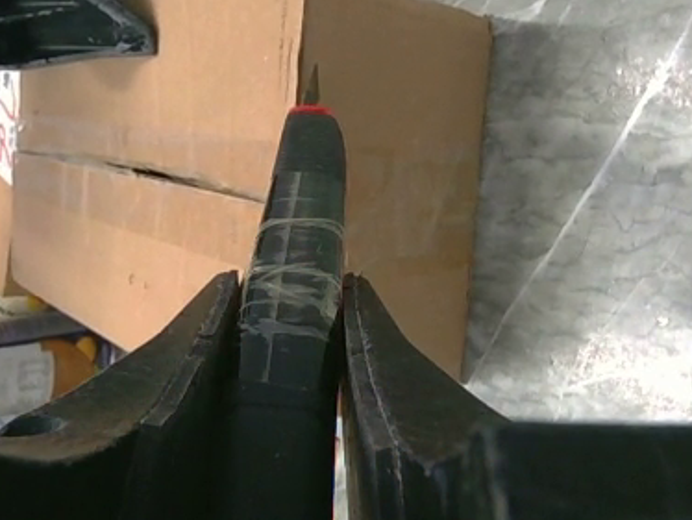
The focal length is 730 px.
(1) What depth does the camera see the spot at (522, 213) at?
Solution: 0.297 metres
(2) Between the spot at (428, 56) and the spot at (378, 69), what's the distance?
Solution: 0.028 metres
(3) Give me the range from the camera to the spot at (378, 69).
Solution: 0.255 metres
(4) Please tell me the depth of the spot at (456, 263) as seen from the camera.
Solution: 0.305 metres
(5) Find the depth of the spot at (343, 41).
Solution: 0.243 metres
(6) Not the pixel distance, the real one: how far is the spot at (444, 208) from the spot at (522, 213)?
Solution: 0.032 metres
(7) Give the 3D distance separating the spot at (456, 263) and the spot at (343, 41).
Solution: 0.108 metres
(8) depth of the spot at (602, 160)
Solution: 0.270 metres
